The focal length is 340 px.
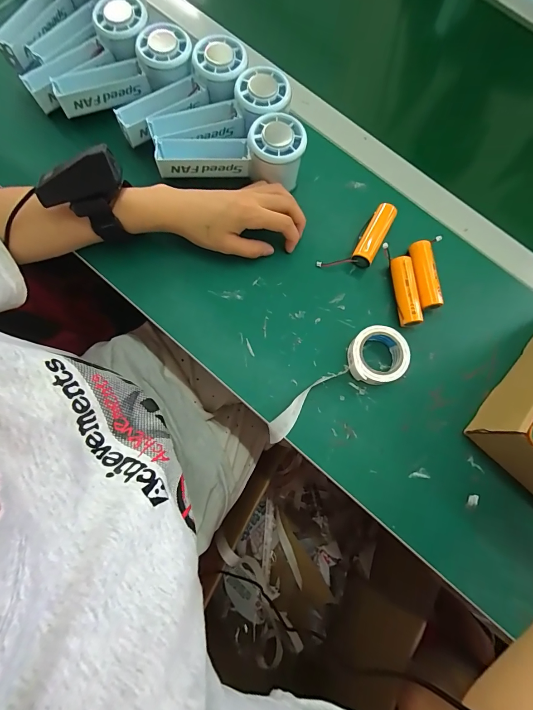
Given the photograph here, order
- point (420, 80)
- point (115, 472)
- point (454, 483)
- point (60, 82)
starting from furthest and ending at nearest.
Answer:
point (420, 80) > point (60, 82) > point (454, 483) > point (115, 472)

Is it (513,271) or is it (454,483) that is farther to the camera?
(513,271)

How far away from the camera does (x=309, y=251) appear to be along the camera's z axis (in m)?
0.378

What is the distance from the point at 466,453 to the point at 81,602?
1.086 feet

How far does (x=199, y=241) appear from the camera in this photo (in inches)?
13.55

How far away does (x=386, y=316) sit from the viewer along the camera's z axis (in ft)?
1.197

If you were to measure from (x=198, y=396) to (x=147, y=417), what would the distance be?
0.202m

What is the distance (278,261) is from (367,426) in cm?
19.5

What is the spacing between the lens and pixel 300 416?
1.099 ft

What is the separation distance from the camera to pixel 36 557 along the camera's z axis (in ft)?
0.582

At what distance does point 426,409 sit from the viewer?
343 millimetres

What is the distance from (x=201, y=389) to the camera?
1.680 feet

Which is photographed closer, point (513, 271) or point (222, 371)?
point (222, 371)

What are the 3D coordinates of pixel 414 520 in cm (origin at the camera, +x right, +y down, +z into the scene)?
(13.6, 15.3, 31.7)

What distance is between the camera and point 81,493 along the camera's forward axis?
0.221m

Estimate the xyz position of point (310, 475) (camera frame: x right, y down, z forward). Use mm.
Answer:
(115, 314, 900)

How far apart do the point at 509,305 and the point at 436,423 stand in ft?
0.511

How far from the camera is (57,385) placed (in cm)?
25.1

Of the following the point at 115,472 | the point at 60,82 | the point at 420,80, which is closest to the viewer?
the point at 115,472

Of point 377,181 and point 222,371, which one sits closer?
point 222,371

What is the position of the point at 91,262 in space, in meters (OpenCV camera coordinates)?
(-0.184, -0.097, 0.361)

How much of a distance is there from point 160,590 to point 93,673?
1.90 inches

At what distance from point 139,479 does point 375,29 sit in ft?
3.594
